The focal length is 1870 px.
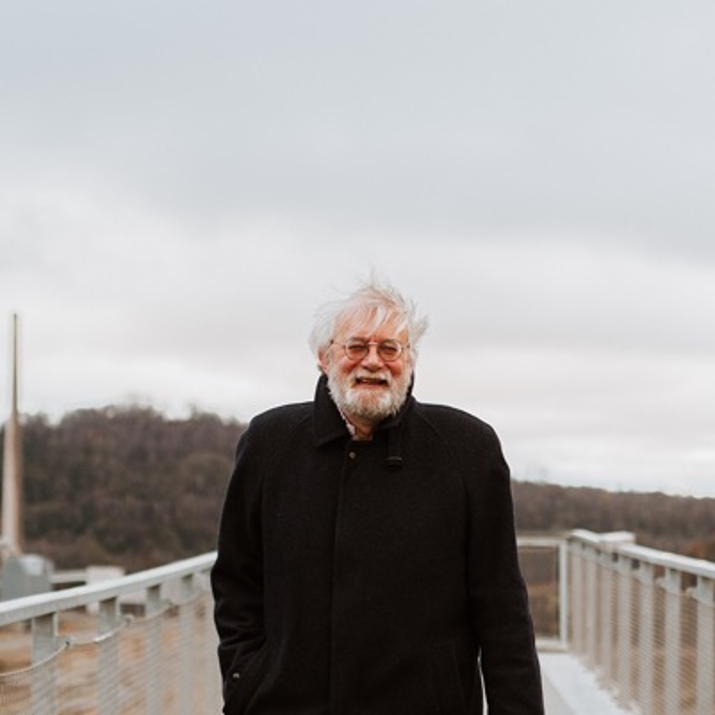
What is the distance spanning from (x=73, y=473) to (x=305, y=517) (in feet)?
202

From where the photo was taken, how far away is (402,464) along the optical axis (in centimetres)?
305

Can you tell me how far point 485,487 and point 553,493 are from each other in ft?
88.9

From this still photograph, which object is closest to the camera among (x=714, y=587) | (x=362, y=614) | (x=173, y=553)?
(x=362, y=614)

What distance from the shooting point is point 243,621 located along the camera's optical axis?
3.13m

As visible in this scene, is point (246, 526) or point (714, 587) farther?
point (714, 587)

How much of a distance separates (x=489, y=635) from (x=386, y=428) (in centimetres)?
37

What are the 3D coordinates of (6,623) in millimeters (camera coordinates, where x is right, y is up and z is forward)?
(-736, -557, 3914)

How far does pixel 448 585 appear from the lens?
301 cm

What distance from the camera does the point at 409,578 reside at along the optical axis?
2.99 m

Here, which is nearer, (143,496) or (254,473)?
(254,473)

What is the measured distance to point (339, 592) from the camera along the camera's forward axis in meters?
2.97

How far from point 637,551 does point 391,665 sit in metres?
6.39

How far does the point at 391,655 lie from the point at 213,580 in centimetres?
40

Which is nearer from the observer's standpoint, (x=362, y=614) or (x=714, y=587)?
(x=362, y=614)

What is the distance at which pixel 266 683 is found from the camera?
3010 millimetres

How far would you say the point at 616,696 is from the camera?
10.8m

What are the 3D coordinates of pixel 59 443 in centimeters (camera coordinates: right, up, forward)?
(-1026, -295, 6449)

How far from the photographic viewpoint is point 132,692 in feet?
19.4

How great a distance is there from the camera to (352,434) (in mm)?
3084

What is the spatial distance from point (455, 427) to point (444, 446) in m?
0.04

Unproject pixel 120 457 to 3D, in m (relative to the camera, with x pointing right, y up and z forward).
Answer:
(-7.85, -3.31, 61.99)

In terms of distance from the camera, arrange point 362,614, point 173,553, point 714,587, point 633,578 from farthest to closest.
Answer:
point 173,553
point 633,578
point 714,587
point 362,614
